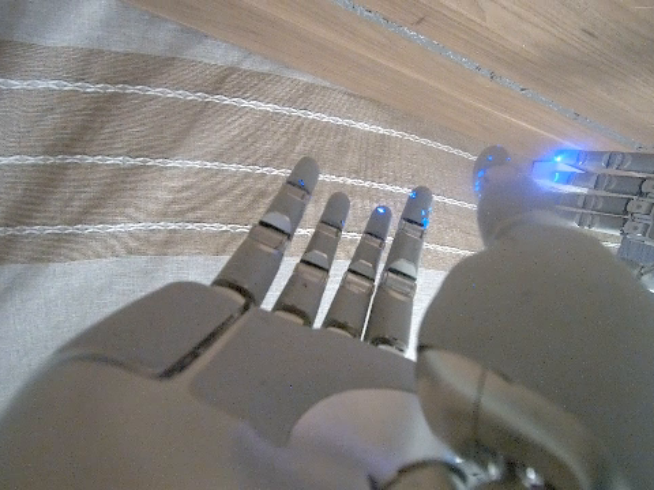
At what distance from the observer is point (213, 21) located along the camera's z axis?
484 millimetres

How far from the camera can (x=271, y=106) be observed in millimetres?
597

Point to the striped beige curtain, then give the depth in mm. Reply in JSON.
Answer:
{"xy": [85, 150], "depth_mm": 562}

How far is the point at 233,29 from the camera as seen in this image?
0.49 meters

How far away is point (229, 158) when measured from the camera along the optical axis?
601mm

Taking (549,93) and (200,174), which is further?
(200,174)

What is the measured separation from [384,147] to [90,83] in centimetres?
51.3

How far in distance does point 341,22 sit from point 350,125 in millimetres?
247

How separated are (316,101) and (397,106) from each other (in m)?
0.16

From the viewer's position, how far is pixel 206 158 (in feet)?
1.95

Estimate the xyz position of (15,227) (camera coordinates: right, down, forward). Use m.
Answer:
(-0.503, -0.024, 0.569)

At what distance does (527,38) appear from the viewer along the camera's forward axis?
1.010 feet

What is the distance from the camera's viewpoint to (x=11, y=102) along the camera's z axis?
0.53m

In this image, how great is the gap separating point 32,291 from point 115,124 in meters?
0.30

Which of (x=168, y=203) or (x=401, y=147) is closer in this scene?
(x=168, y=203)

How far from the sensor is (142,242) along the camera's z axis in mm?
602

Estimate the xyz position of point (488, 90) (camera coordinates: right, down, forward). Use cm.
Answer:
(24.8, -21.8, 44.4)

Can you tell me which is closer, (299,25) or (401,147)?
(299,25)
